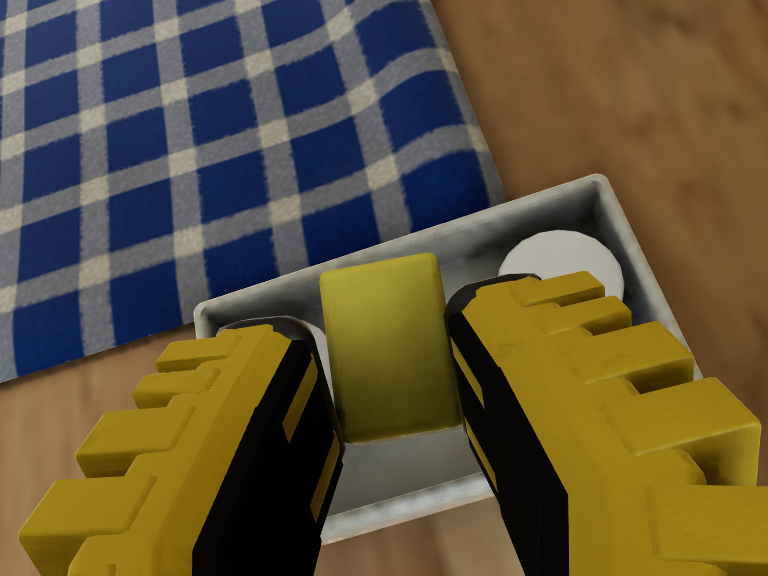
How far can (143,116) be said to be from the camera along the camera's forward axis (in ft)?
0.841

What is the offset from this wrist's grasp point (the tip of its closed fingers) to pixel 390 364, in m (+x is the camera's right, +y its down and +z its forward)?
(0.000, -0.006, 0.013)

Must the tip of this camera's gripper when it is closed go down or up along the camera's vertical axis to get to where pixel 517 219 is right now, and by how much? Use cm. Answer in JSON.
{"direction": "up", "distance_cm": 4.0}

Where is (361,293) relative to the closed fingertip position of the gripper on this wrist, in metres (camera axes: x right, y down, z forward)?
(-0.006, -0.019, 0.018)

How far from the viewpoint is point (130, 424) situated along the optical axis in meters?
0.097

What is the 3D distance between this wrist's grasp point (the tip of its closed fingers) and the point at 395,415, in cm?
1.1

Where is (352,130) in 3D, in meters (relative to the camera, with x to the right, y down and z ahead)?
(-0.011, -0.053, 0.231)

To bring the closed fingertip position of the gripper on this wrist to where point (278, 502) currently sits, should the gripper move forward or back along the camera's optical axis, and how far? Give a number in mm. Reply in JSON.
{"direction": "back", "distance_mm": 20}

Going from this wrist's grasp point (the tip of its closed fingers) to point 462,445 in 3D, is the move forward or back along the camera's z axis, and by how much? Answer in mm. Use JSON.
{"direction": "forward", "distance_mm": 66}

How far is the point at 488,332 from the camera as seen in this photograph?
0.103 meters

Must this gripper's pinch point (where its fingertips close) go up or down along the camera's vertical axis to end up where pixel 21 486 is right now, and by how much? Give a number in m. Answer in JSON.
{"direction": "down", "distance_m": 0.039}

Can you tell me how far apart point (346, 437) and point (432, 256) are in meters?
0.038

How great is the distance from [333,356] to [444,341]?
2.1 centimetres

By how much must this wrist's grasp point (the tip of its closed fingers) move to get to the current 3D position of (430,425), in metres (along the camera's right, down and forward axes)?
(0.007, 0.005, 0.010)

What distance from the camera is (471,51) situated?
0.240 m

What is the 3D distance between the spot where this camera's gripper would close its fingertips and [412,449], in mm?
72

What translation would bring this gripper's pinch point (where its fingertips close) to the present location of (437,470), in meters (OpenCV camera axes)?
(0.013, 0.027, 0.064)

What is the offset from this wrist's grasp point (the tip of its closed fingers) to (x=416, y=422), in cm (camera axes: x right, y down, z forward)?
(0.4, 0.4, 1.0)

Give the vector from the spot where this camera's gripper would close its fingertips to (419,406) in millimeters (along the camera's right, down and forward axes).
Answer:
(5, 1, 10)

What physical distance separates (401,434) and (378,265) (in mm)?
33
